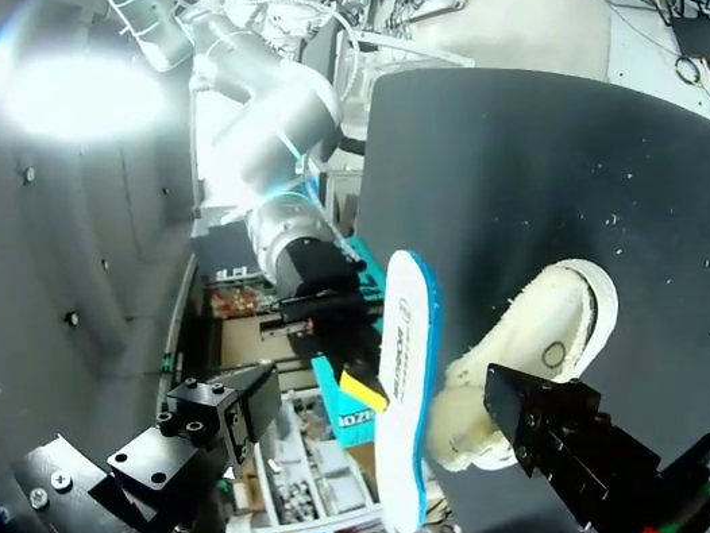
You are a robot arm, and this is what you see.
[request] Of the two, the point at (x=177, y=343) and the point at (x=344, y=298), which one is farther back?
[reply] the point at (x=177, y=343)
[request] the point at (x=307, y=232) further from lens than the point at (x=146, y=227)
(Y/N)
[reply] N
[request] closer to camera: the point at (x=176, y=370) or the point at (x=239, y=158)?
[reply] the point at (x=239, y=158)
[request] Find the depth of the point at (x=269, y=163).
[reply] 0.294 m
